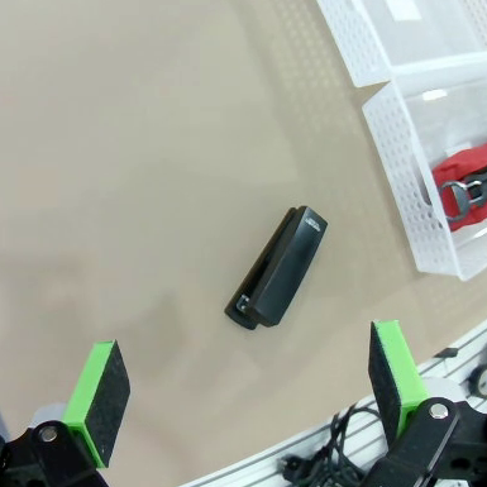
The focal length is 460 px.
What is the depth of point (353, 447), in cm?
56.2
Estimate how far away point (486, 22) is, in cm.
52.4
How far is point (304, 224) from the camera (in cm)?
39.7
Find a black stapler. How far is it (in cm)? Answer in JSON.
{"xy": [266, 292], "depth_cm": 36.9}
